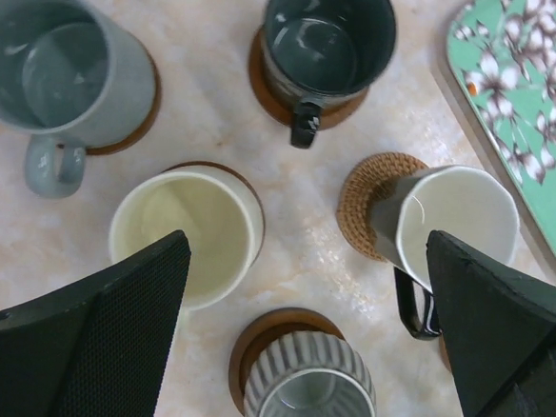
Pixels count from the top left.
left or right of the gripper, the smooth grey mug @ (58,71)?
left
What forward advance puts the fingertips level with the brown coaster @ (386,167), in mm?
173 millimeters
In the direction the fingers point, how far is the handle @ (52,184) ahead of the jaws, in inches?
4 inches
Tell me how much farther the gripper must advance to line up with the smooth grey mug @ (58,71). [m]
0.20 meters
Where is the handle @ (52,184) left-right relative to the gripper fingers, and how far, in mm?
168 millimeters to the left
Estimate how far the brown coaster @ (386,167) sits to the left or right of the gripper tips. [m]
0.07 meters to the right
